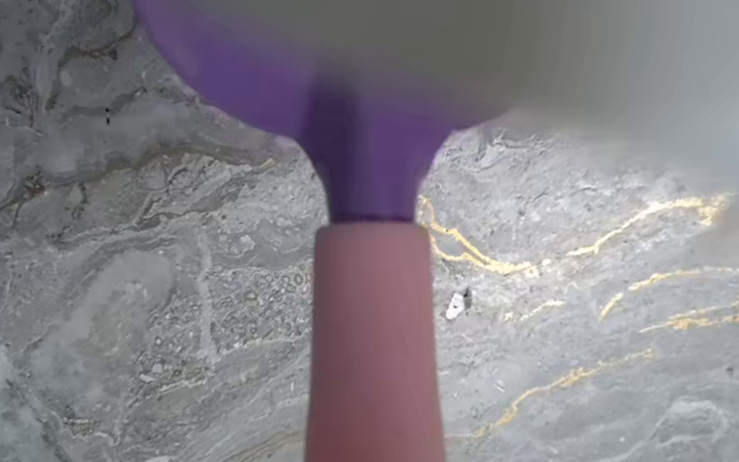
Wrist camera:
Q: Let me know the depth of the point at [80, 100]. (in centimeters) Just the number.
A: 22.2
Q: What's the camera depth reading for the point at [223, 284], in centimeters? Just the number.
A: 23.7
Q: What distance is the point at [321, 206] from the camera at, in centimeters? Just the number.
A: 22.0
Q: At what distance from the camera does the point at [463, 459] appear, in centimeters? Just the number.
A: 24.6
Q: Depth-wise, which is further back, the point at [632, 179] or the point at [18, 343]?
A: point at [18, 343]
